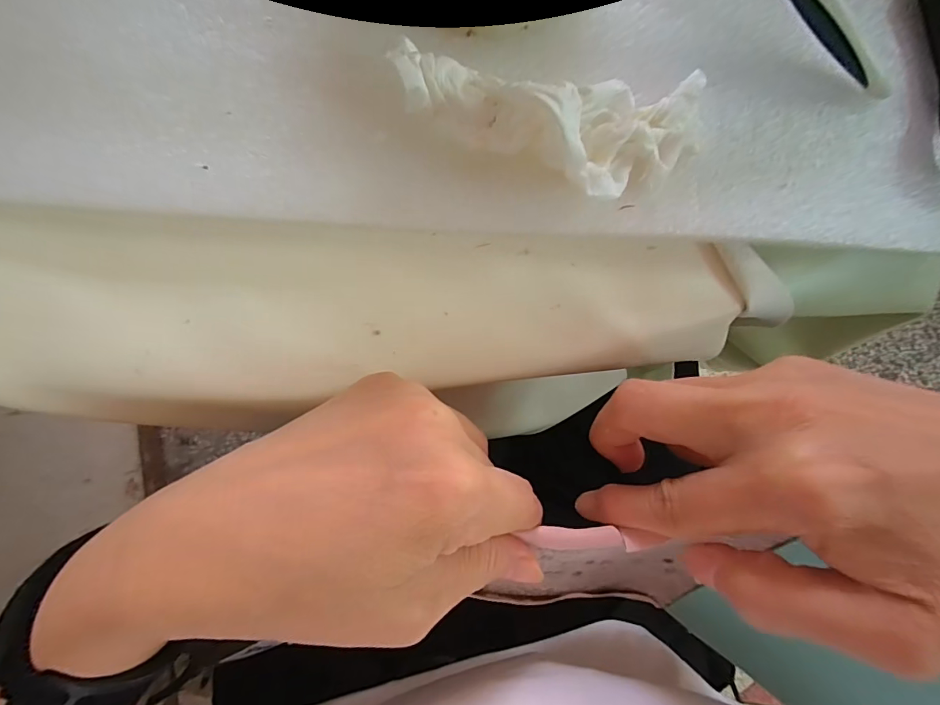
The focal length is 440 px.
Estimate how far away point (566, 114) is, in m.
0.136
